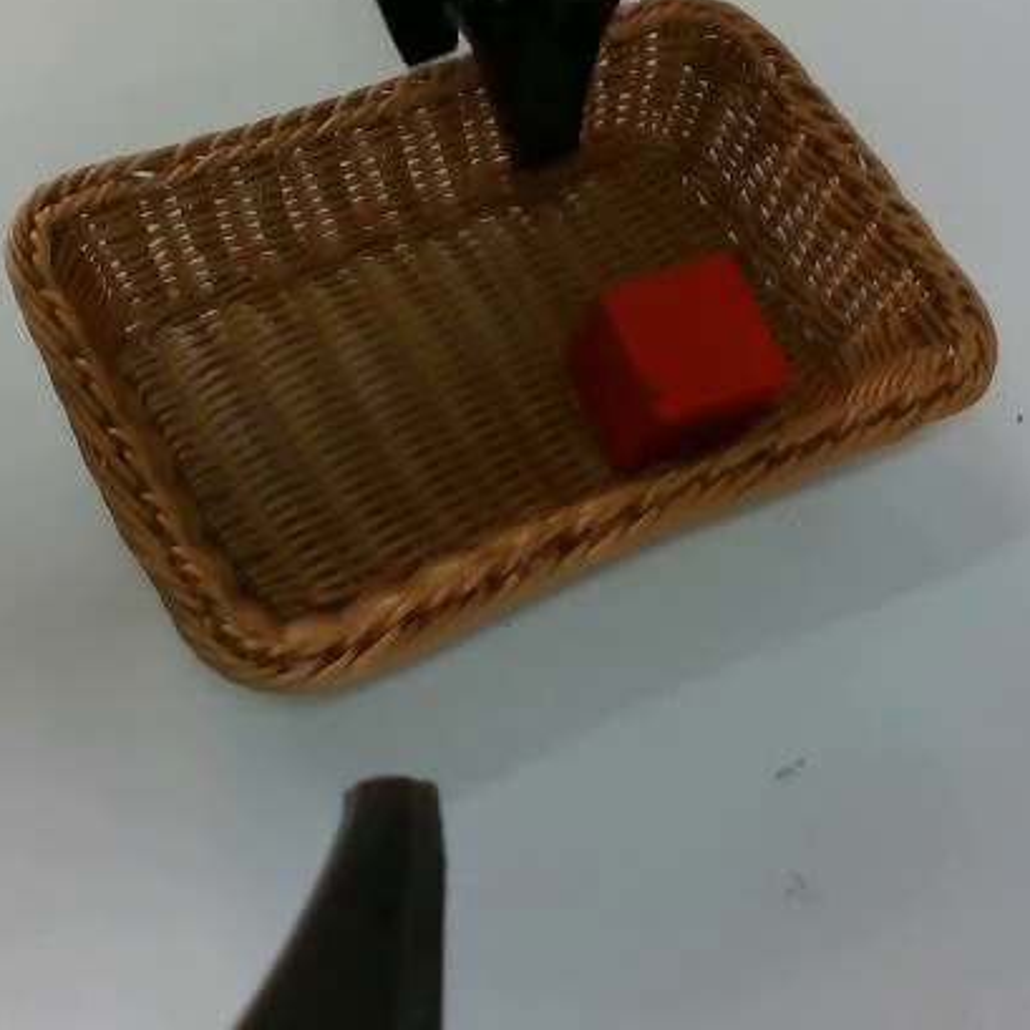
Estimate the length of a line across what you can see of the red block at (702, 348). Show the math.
Physical size ≈ 6.5 cm
Edges: (583, 397), (767, 323)
Apparent size = √((767 - 583)² + (397 - 323)²) = 198 px
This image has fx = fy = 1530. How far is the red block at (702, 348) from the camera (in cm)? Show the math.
Depth = focal length × physical size / apparent size = 1530 × 6.5 / 198 = 50.2 cm
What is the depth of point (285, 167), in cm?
52.5
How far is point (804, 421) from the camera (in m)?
0.494
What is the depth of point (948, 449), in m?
0.561
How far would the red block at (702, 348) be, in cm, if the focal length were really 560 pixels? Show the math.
Depth = focal length × physical size / apparent size = 560 × 6.5 / 198 = 18.4 cm
